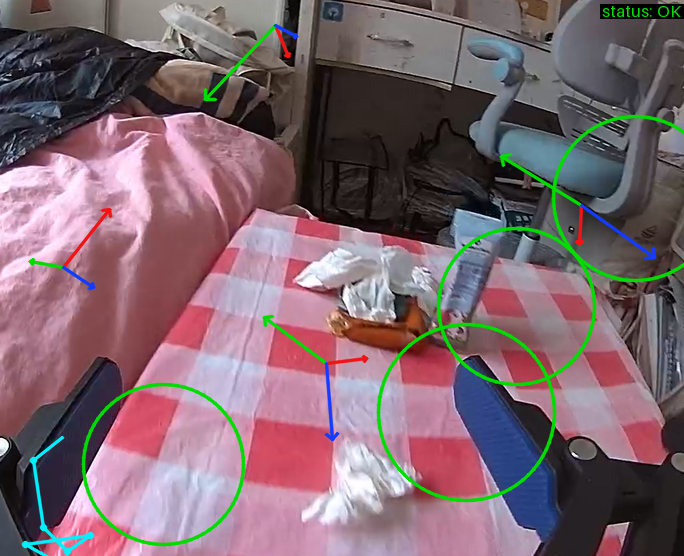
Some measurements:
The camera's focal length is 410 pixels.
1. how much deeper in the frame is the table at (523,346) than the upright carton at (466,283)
6.3 cm
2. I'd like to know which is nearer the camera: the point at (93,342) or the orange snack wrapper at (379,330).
the point at (93,342)
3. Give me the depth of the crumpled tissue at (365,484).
24.3 cm
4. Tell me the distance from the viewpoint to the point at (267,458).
25.7 cm
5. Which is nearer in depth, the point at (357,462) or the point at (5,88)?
the point at (357,462)
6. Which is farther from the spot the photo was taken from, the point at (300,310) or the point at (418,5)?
the point at (418,5)
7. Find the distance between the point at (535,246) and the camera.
100.2 cm
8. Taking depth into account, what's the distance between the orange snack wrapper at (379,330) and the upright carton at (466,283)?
8.8 cm
